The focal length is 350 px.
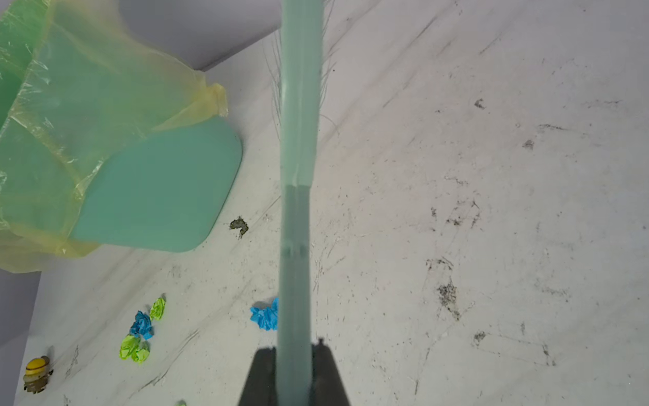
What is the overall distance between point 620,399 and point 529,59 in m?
0.253

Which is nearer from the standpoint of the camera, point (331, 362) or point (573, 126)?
point (331, 362)

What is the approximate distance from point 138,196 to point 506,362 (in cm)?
35.7

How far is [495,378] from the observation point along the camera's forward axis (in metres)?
0.293

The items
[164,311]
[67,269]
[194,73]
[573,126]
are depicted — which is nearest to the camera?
[573,126]

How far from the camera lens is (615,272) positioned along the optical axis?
275 millimetres

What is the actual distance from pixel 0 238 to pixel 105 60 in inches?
6.64

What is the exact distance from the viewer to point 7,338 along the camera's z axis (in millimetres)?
634

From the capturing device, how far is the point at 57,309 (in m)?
0.603

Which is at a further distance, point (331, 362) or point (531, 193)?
point (531, 193)

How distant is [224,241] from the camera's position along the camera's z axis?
45.3 centimetres

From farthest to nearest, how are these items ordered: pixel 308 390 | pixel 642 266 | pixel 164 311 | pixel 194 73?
pixel 164 311
pixel 194 73
pixel 642 266
pixel 308 390

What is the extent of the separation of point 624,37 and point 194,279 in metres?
0.502

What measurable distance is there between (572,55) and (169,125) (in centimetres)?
37.8

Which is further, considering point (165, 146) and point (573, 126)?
point (165, 146)

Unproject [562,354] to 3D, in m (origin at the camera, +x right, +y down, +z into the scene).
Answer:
(0.167, 0.099, 0.279)

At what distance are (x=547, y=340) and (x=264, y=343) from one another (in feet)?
0.842

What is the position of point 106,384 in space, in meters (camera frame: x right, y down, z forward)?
(-0.314, 0.241, 0.494)

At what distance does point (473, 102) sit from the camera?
34.6cm

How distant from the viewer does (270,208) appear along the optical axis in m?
0.430

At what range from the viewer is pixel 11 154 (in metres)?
0.243

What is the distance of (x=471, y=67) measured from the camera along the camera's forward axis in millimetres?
355

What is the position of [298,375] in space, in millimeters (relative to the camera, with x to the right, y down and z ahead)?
(-6, 35, 81)
